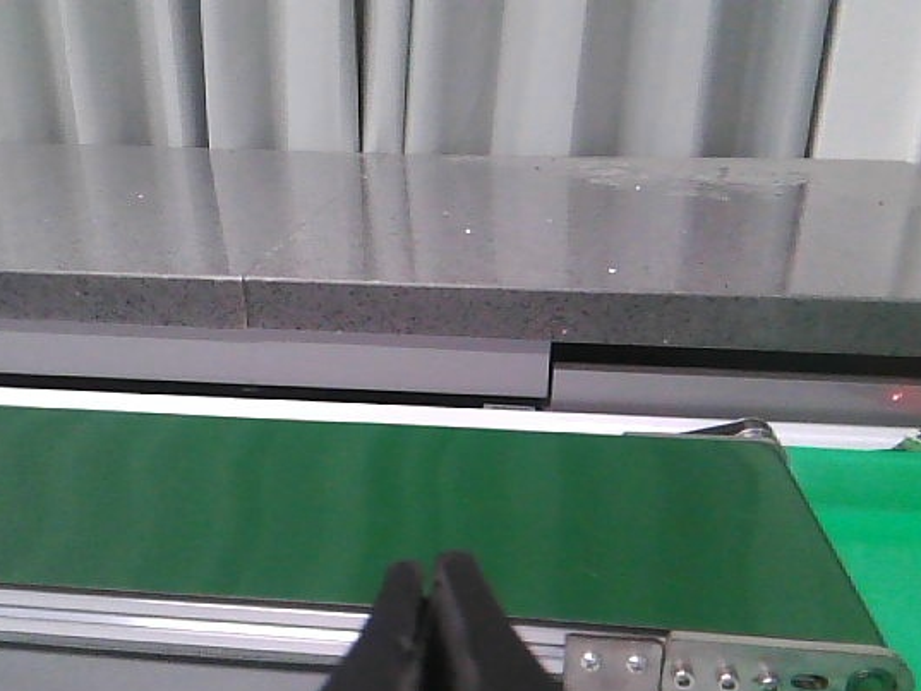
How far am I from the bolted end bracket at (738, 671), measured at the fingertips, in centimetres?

about 21.3 centimetres

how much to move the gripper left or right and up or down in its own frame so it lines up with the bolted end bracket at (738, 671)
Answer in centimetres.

right: 10.4 centimetres and down: 12.1 centimetres

